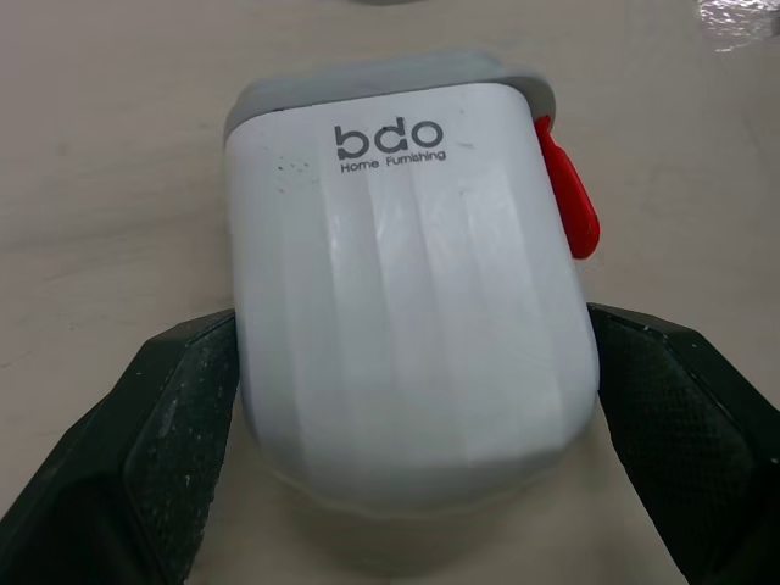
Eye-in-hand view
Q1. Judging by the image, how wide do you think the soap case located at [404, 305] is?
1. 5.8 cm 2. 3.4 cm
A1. 1. 5.8 cm

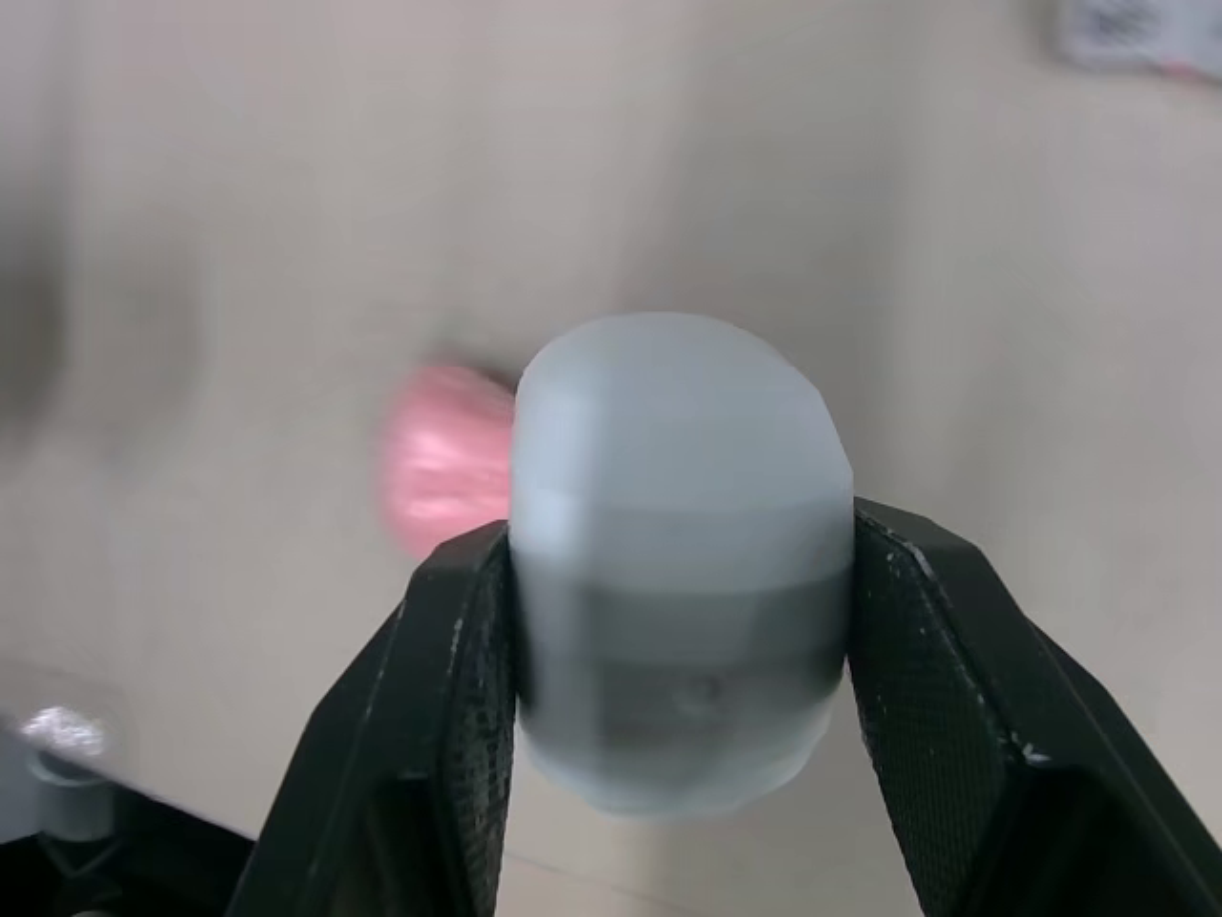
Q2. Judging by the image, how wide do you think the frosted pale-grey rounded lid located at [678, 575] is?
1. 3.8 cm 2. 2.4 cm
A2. 1. 3.8 cm

